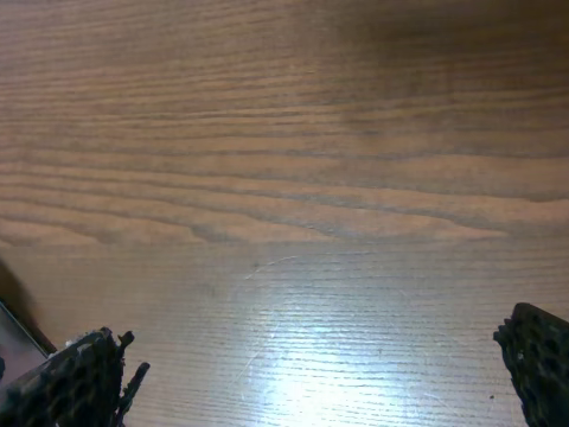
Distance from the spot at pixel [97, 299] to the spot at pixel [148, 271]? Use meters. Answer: Approx. 0.051 meters
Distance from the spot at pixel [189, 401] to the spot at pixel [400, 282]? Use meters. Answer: Approx. 0.178 meters
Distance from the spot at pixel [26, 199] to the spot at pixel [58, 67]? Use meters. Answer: Approx. 0.109 meters
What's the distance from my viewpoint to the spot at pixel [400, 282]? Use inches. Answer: Approx. 9.7 inches
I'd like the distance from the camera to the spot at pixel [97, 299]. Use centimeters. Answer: Approx. 30.3 centimeters
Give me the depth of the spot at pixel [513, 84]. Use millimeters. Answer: Approx. 225 millimeters
